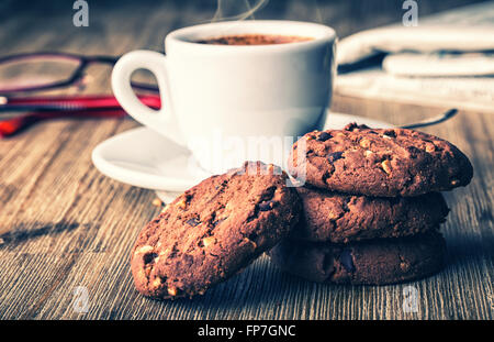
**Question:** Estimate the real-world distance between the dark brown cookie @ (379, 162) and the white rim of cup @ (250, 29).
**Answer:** ~11.8 centimetres.

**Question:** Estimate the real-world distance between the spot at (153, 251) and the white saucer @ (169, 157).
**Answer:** ~9.6 centimetres.

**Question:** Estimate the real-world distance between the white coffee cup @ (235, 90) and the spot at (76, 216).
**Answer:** ~8.1 centimetres.

